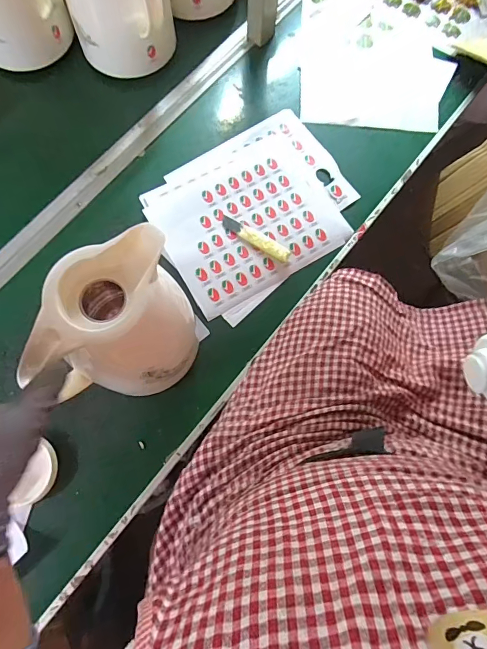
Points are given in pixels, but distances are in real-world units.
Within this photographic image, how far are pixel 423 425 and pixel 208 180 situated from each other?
43.8 centimetres

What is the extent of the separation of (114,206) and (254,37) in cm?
35.8

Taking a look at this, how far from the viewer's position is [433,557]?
0.225 metres

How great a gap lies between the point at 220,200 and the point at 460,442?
17.43 inches

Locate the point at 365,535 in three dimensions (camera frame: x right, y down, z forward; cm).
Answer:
(7.4, 12.9, 24.1)

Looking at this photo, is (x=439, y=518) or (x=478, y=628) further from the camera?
(x=439, y=518)

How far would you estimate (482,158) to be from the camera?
0.592m

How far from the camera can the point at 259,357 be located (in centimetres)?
50.6

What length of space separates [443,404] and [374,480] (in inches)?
10.01

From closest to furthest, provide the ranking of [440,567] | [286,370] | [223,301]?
1. [440,567]
2. [286,370]
3. [223,301]

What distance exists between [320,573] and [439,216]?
60.9 cm

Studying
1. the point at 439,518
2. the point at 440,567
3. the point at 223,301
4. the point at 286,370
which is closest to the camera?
the point at 440,567

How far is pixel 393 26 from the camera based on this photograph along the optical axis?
0.684 m

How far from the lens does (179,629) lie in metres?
0.216

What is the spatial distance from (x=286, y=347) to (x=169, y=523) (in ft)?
0.780

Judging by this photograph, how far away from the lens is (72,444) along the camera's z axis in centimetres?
49.1

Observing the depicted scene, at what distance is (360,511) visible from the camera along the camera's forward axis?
0.864 ft

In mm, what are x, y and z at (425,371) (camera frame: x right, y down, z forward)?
(233, 60, 507)

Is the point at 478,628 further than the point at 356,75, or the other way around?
the point at 356,75

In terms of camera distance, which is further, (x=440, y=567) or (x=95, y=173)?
(x=95, y=173)

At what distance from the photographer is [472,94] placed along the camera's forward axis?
650 millimetres

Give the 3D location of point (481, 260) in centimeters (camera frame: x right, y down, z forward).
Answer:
(35.6, -9.5, 59.2)

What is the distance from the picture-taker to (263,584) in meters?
0.220
